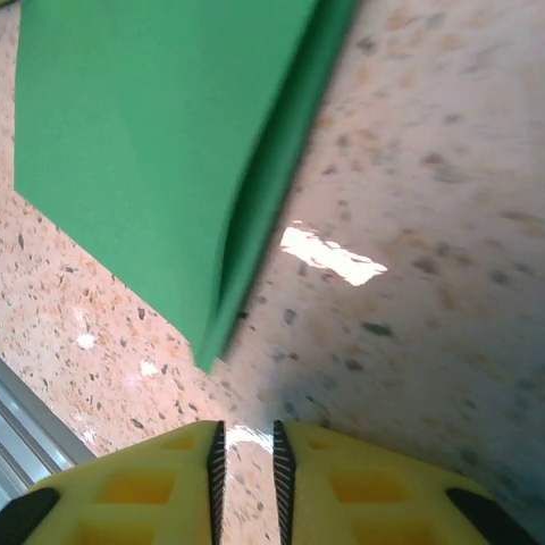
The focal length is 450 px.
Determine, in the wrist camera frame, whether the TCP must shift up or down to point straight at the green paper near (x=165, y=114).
up
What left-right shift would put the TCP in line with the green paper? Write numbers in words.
left by two centimetres
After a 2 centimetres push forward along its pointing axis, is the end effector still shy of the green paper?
yep
